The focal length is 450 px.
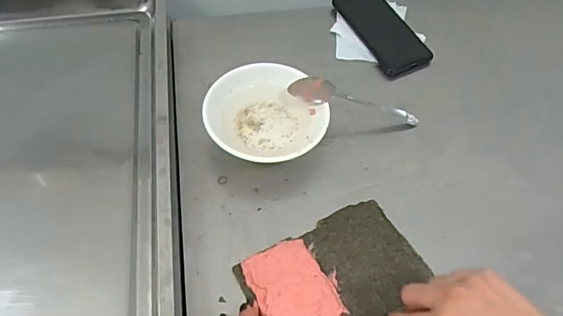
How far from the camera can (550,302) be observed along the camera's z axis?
463mm

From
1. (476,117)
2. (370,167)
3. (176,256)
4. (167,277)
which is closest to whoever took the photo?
(167,277)

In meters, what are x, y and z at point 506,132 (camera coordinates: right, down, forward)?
(0.297, -0.034, 0.593)

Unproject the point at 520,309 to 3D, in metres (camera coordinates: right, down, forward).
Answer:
(0.176, 0.112, 0.332)

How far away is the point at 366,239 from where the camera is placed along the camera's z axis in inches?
19.28

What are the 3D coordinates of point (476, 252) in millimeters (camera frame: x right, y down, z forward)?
(213, 103, 489)

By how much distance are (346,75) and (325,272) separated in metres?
0.280

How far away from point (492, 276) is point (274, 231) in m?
0.227

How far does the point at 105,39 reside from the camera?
64.0 cm

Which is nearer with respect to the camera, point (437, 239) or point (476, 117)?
point (437, 239)

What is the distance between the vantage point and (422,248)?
0.490 metres

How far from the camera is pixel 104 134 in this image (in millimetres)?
565

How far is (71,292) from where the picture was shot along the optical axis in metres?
0.457

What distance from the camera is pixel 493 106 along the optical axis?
61.9 centimetres

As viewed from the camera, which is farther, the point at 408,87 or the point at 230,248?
the point at 408,87

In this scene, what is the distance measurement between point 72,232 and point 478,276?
1.330 ft

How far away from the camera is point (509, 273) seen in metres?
0.479

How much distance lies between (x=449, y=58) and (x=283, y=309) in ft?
1.403

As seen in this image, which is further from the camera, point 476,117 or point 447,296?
point 476,117

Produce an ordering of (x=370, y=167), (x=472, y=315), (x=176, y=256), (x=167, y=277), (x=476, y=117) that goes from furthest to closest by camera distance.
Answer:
(x=476, y=117) > (x=370, y=167) > (x=176, y=256) > (x=167, y=277) > (x=472, y=315)

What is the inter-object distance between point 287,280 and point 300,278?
0.014 metres

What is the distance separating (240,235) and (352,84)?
0.854 ft

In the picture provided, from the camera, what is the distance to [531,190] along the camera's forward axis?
1.750 ft
